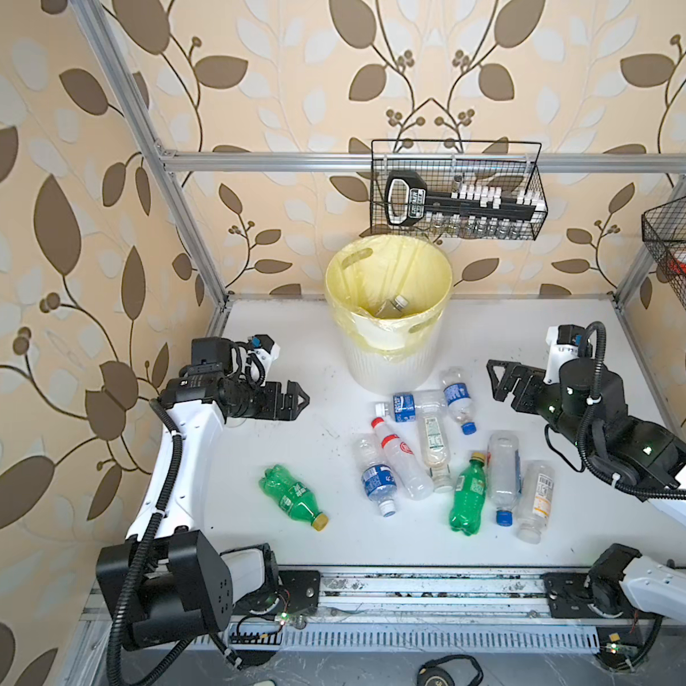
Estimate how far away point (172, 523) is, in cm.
41.6
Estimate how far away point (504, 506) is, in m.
0.817
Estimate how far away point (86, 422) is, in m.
0.745
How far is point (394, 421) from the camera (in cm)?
94.7
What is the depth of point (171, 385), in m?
0.563
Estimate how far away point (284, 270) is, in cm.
119.9
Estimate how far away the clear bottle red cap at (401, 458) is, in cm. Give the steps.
Actual span ~ 20.7 cm
Endpoints: (379, 416), (423, 501)
Span in the image = sqrt((423 - 379)**2 + (501 - 416)**2) = 96 px
Focal length ~ 420 px
Depth = focal length * actual span / span in the image = 420 * 20.7 / 96 = 90.6 cm
